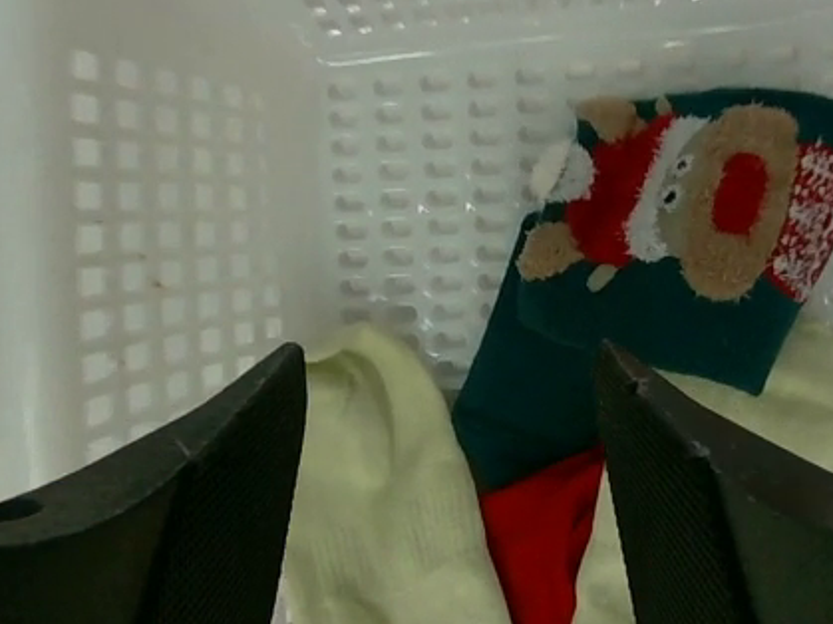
(1) From the tips of the fingers, how far is it to the white basket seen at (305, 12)? A rough figure will do.
Solution: Approximately 13 cm
(2) Does the cream sock seen at (392, 589) lie on the left-hand or right-hand side of the gripper?
Solution: Left
